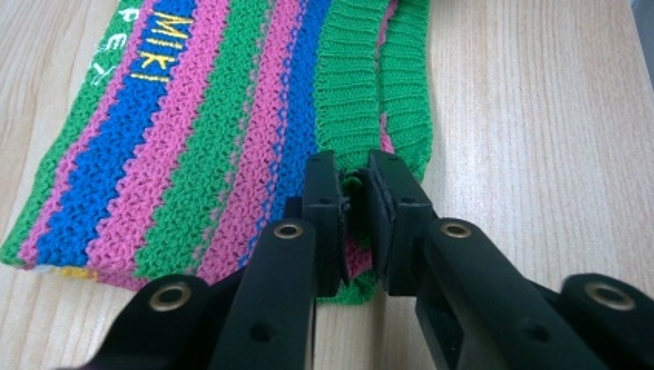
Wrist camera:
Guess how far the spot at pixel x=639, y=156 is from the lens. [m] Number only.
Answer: 0.114
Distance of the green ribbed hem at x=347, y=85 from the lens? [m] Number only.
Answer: 0.117
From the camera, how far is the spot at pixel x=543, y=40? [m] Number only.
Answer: 0.135
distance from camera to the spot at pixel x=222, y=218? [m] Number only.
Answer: 0.102
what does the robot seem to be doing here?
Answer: gripping the edge of a knit garment, maybe to fold or move it
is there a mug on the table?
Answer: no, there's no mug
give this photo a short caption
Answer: black gripper at the edge of a striped knit on a wooden table
